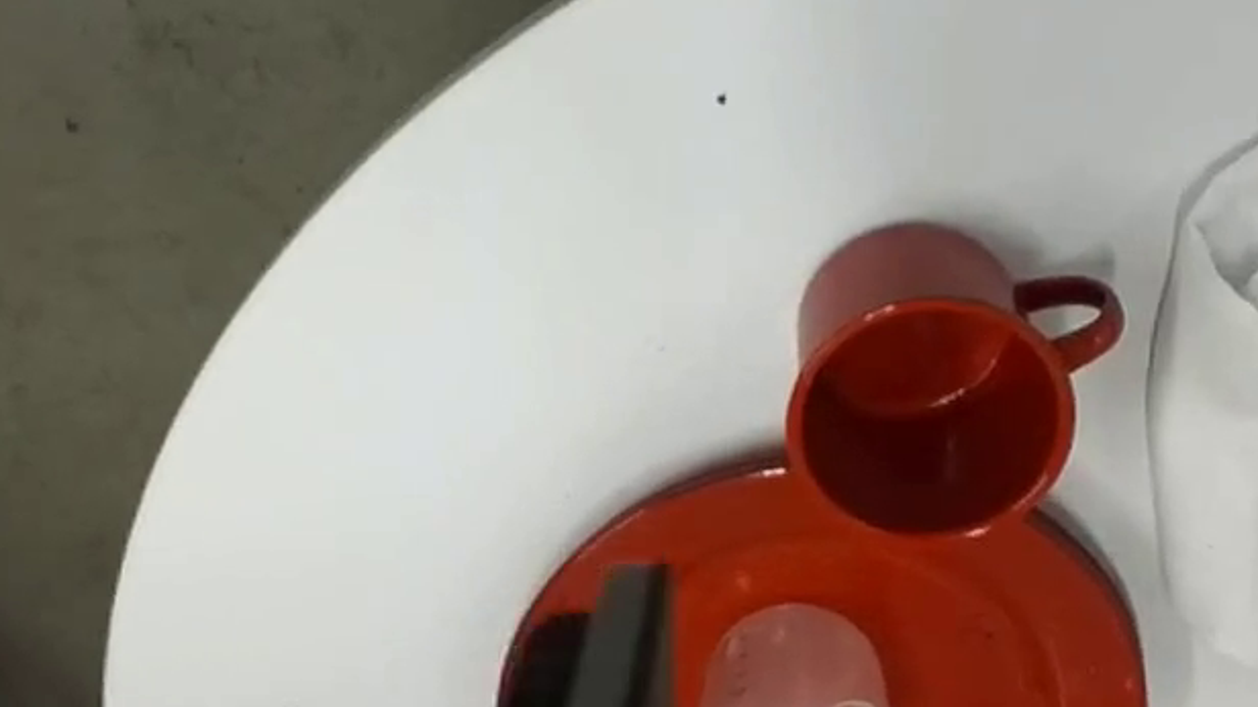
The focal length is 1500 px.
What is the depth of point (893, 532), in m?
0.505
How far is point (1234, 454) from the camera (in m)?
0.538
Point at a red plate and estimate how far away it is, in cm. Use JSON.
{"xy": [1038, 693], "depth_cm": 62.0}
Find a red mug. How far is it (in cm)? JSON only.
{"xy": [913, 285], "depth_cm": 48.0}
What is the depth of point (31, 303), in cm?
150.2
